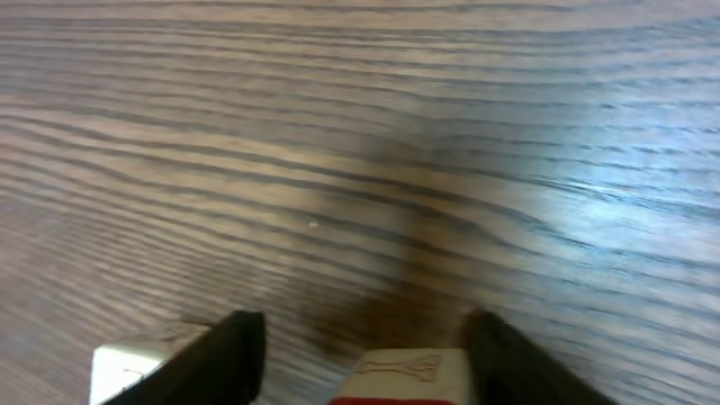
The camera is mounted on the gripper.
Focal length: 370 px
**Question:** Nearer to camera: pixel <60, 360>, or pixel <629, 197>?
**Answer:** Pixel <629, 197>

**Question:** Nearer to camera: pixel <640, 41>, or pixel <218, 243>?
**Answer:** Pixel <640, 41>

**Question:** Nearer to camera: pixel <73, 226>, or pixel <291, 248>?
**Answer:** Pixel <291, 248>

